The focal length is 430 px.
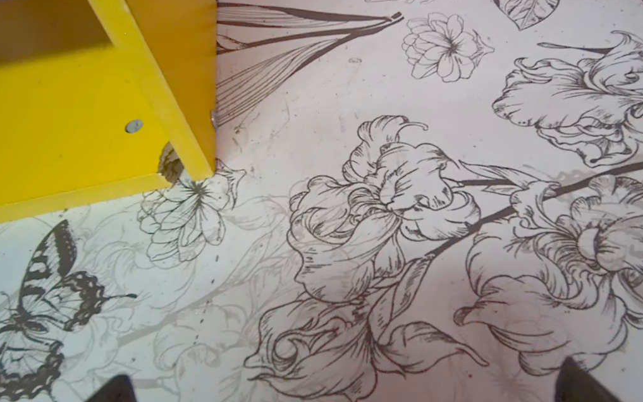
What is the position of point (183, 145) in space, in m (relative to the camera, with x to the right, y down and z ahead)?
(-0.067, -0.026, 0.212)

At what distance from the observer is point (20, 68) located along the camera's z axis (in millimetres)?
286

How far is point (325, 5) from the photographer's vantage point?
30.4cm

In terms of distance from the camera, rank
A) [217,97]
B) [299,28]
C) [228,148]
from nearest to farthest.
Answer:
[228,148]
[217,97]
[299,28]

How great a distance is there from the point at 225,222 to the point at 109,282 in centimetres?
5.7

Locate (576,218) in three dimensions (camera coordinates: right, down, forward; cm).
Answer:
(11.8, 0.7, 19.3)

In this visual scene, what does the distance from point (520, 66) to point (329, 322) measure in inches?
7.16

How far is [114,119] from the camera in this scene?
0.249 meters

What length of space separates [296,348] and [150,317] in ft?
0.220

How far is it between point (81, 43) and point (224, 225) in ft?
0.576

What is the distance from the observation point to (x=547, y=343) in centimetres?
16.8

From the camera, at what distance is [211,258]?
0.208m

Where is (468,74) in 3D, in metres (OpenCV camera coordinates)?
(0.089, -0.072, 0.249)

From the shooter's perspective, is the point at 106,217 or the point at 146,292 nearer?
the point at 146,292

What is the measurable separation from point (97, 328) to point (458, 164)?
0.183 meters

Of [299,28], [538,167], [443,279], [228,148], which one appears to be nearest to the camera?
[443,279]

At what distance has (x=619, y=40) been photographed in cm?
24.8

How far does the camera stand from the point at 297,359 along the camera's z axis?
179 mm

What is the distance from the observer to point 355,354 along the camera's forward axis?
0.177 metres

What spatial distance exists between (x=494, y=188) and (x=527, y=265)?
0.039 meters

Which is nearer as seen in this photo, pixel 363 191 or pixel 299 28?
pixel 363 191

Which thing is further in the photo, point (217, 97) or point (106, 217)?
point (217, 97)

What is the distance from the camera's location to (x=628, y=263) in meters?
0.179
